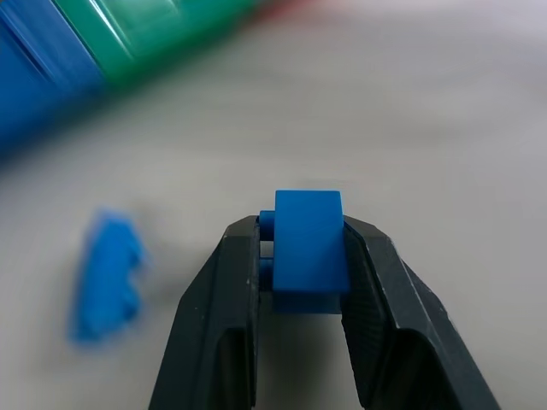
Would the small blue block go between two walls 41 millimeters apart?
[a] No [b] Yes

[b]

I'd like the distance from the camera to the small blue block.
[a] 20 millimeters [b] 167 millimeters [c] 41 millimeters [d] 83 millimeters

[d]

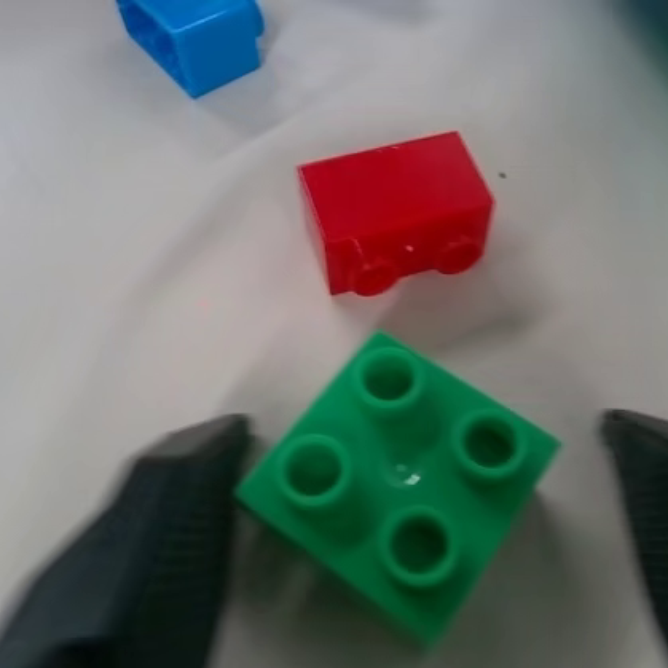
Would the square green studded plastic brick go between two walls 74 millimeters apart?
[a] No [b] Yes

[b]

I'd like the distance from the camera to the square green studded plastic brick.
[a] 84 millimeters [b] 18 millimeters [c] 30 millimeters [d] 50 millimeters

[a]

